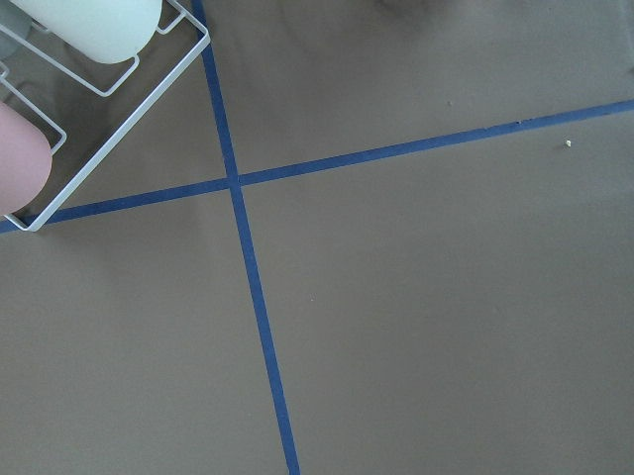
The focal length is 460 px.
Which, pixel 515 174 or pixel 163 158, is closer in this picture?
pixel 163 158

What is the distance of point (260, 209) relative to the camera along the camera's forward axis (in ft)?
1.322

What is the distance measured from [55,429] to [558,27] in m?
0.574

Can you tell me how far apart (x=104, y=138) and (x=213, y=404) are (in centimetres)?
24.5

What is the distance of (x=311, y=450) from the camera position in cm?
39.7

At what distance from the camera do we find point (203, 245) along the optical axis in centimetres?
39.7

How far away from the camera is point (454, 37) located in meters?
0.425

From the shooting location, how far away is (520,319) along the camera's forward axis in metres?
0.418

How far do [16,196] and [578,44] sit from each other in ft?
1.621

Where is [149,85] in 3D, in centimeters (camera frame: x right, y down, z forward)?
(-14.6, -13.4, 39.8)

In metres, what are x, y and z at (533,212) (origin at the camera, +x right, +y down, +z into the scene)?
(0.198, -0.026, 0.423)

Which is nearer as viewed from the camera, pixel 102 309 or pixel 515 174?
pixel 102 309

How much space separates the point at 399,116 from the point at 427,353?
0.705ft

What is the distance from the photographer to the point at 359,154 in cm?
41.3

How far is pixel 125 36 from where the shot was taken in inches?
12.12

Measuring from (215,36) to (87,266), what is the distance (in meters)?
0.228

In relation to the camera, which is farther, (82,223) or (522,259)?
(522,259)

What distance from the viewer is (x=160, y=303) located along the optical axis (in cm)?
39.2

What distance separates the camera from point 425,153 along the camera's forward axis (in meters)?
0.418

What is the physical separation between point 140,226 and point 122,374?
126mm

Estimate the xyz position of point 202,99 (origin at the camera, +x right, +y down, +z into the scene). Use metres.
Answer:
(-0.100, -0.123, 0.403)
